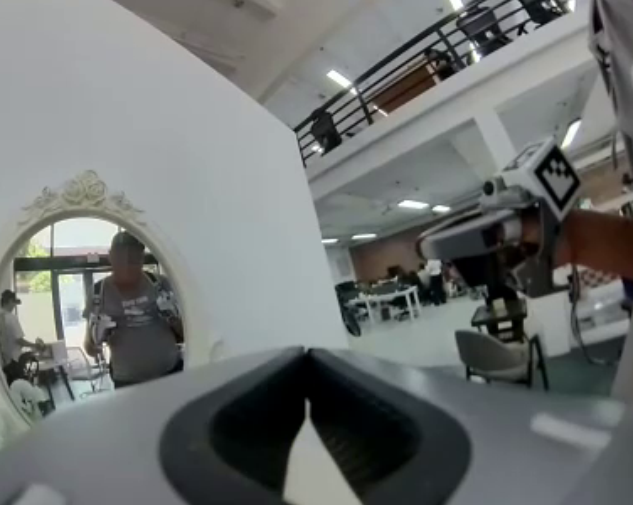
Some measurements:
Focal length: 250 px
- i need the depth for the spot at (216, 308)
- Depth: 0.69 m.
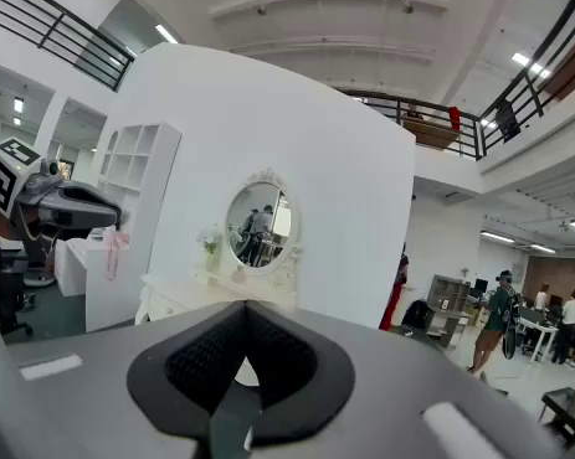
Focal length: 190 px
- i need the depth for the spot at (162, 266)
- Depth: 1.45 m.
